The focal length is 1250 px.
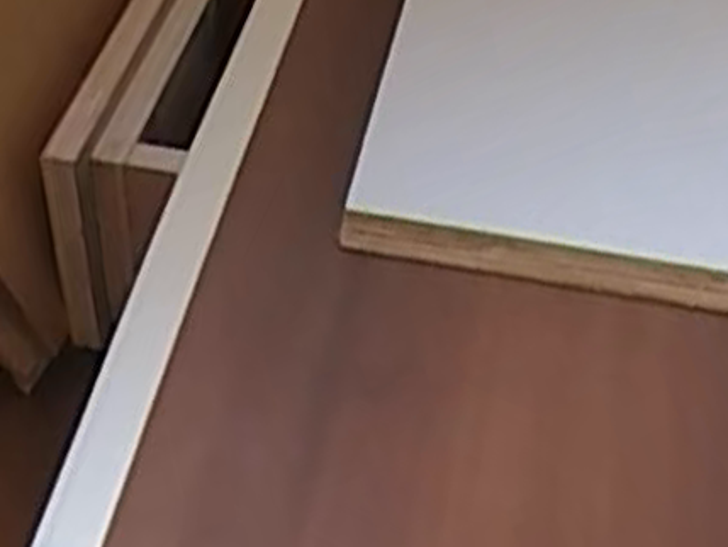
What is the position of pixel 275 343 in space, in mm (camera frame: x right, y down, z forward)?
(-42, 34, 606)

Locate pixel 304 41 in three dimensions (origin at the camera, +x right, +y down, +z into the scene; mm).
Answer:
(-37, -144, 773)

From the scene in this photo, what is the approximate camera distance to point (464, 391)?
1.925 feet

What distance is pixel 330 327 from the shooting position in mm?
613

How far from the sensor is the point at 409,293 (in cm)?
62.6

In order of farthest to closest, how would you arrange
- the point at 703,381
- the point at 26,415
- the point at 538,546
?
1. the point at 26,415
2. the point at 703,381
3. the point at 538,546

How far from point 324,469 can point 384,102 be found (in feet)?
0.760

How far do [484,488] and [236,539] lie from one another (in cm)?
11.0

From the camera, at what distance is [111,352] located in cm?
60.2

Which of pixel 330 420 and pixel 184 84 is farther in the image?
pixel 184 84

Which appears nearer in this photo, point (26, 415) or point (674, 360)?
point (674, 360)

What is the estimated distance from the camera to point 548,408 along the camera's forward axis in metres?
0.581

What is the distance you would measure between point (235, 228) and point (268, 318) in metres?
0.064

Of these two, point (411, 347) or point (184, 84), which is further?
point (184, 84)

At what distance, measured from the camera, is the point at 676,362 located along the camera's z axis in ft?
1.972

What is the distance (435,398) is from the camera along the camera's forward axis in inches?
23.03

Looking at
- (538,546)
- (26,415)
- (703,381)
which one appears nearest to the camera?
(538,546)

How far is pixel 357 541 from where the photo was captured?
54.5 centimetres

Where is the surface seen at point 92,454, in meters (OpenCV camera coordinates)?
(-0.121, 0.080, 0.568)

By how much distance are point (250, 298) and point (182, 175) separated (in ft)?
0.317

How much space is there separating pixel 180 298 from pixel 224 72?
0.610ft

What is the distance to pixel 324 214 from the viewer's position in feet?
2.116

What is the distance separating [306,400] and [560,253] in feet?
0.494
